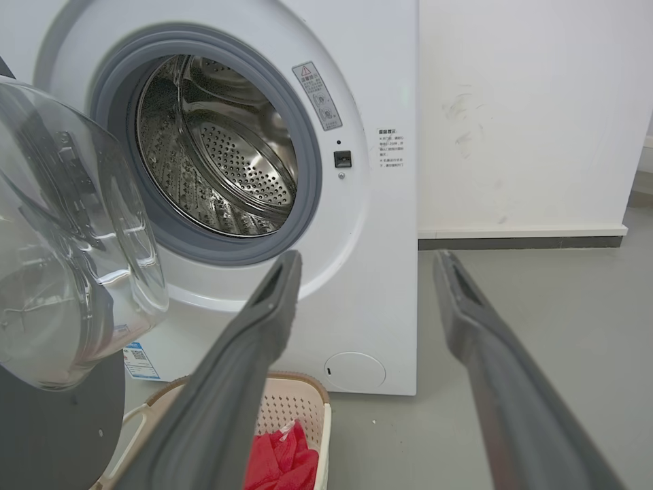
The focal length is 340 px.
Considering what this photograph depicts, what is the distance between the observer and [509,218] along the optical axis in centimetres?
101.4

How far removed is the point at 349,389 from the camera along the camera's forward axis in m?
0.652

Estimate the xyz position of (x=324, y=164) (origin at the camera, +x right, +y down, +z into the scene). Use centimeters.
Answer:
(-0.4, -10.8, 45.5)

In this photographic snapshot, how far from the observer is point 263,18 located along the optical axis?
38.1cm

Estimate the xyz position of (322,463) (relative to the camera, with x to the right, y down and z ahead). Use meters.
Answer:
(-0.006, 0.272, 0.419)

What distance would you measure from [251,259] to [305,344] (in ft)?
0.596

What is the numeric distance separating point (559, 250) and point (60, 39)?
1265mm

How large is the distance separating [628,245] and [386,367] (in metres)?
0.977

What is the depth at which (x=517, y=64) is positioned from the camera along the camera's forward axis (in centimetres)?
81.2

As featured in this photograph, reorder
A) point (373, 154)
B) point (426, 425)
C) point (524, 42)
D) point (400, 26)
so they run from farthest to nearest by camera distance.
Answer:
point (524, 42), point (426, 425), point (373, 154), point (400, 26)

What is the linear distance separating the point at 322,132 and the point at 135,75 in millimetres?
266

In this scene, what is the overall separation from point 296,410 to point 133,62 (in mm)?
574

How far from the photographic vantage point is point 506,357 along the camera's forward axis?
7.3 cm

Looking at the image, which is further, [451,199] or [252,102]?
[451,199]

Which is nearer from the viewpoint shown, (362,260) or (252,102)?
(362,260)

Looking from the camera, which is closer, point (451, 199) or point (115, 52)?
point (115, 52)

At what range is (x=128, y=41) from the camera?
17.04 inches

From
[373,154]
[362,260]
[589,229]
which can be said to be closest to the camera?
[373,154]

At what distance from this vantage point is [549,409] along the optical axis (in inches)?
2.42

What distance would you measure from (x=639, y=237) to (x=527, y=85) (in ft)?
2.233

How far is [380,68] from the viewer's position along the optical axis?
365 mm

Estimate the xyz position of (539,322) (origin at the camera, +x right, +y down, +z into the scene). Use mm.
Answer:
(522, 191, 775)

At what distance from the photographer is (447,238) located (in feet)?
3.587
